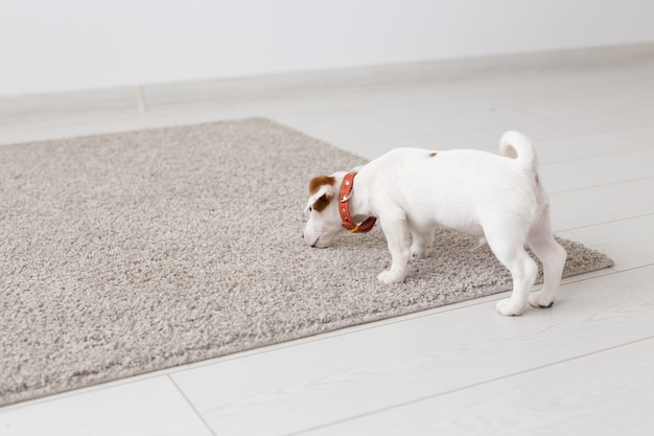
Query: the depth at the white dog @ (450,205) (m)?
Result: 1.77 m.
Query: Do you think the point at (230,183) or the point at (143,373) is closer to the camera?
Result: The point at (143,373).
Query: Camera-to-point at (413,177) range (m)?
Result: 1.82 m.
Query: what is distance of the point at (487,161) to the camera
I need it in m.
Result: 1.77 m.
